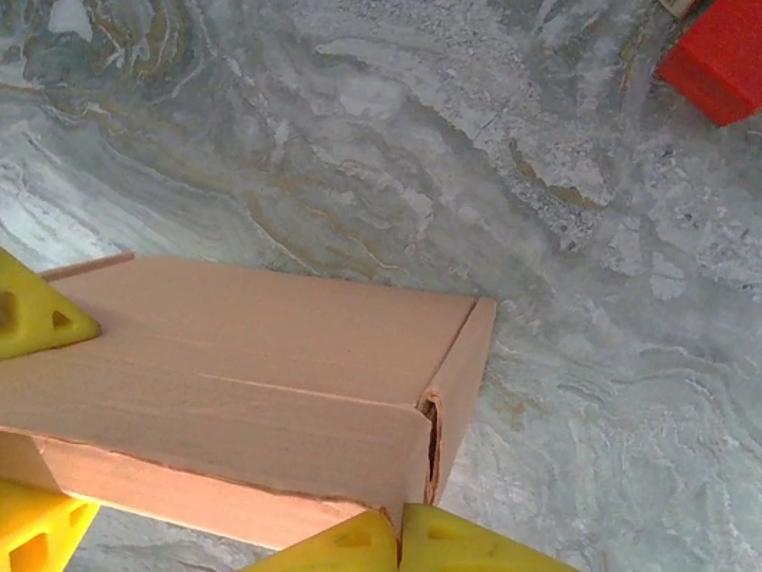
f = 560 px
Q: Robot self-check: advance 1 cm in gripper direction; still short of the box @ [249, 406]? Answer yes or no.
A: yes
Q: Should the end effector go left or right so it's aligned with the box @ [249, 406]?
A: Left, as far as I can tell.
